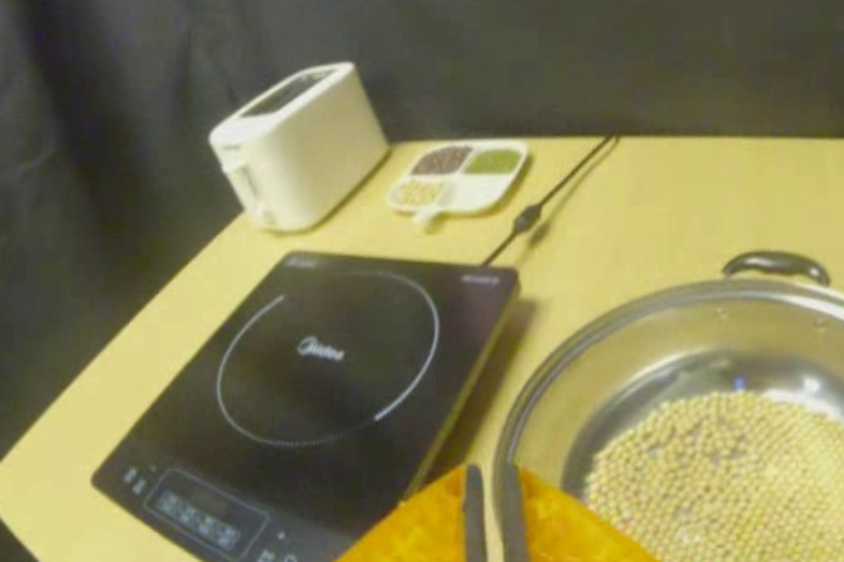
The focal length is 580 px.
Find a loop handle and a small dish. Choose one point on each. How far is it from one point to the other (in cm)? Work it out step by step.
Loop handle: pixel (775, 265), depth ≈ 43.6 cm
Small dish: pixel (456, 179), depth ≈ 70.0 cm
Offset in the image plane ≈ 29.1 cm
Depth offset = 70.0 − 43.6 = 26.4 cm
Distance = √(offset in the image plane² + depth offset²) = √(29.1² + 26.4²) = 39.3 cm
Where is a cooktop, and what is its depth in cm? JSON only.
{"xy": [316, 385], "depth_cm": 39.4}
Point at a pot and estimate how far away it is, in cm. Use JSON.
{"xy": [735, 440], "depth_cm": 33.8}
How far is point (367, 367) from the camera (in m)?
0.402
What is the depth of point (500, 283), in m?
0.461
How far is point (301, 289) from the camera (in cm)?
49.6
